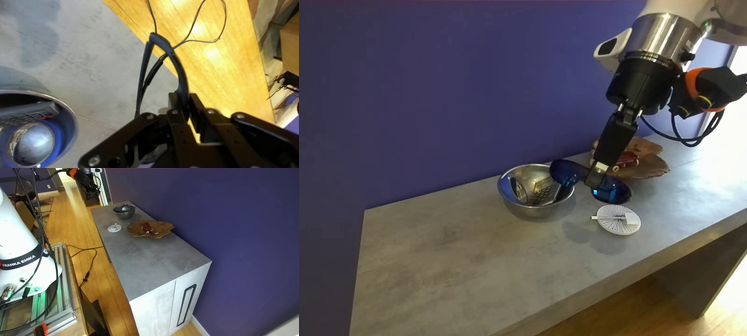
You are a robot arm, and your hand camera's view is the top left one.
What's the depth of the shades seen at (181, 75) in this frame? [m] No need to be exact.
The depth is 0.14 m.

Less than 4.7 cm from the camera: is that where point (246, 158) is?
No

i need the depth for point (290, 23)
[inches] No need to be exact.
It's roughly 85 in from the lens.

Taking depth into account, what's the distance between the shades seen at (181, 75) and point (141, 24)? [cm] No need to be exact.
approx 118 cm

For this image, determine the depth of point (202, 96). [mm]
2255 mm from the camera.

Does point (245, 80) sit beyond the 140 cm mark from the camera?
Yes

